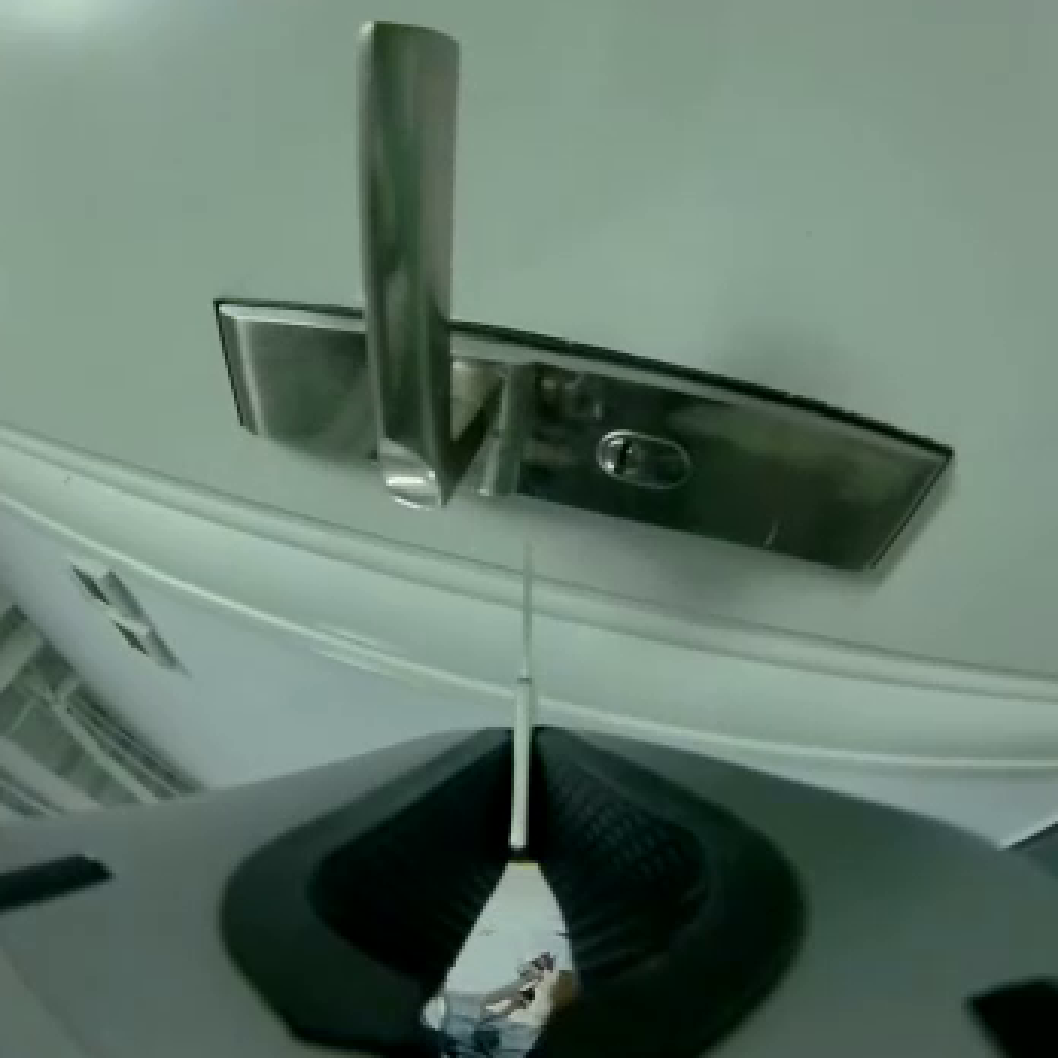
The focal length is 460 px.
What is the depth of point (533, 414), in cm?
17.0
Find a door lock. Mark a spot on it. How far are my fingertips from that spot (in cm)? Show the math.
Where the fingertips would meet: pixel (500, 720), depth ~ 10.7 cm
Door lock: pixel (633, 460), depth ~ 17.5 cm
Ahead = object depth - fingertip depth = 17.5 - 10.7 = 6.8 cm
Right of the fingertips ~ 4.7 cm
Down from the fingertips ~ -7.0 cm
Distance = sqrt(ahead**2 + right**2 + down**2) = sqrt(6.8**2 + 4.7**2 + (-7.0)**2) = 10.8 cm
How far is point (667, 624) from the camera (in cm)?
24.4
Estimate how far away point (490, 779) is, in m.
0.09
